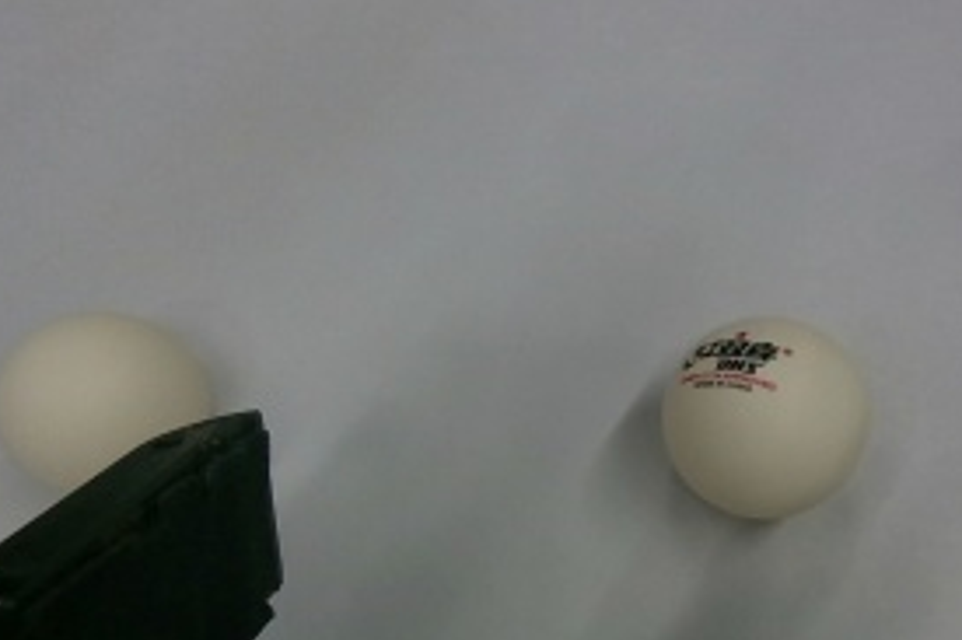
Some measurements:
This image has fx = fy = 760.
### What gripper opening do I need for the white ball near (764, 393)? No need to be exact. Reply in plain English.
roughly 4 cm

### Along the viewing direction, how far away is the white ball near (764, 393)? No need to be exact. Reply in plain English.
Its depth is about 13 cm.

